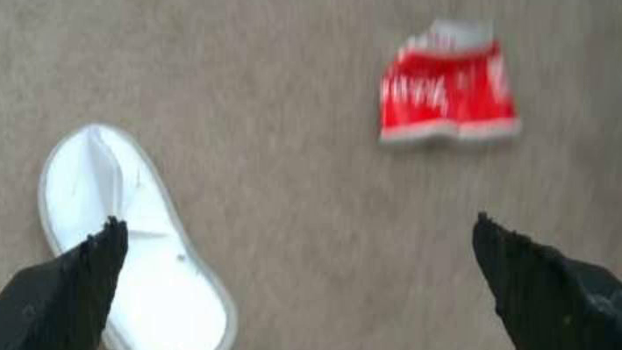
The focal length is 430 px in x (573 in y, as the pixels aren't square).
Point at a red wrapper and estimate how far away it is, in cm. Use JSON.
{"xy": [448, 88], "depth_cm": 46.8}
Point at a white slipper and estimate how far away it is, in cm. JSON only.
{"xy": [146, 272], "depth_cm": 34.6}
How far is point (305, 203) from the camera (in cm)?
43.7
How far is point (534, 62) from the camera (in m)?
0.536
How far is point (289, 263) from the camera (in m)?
0.410
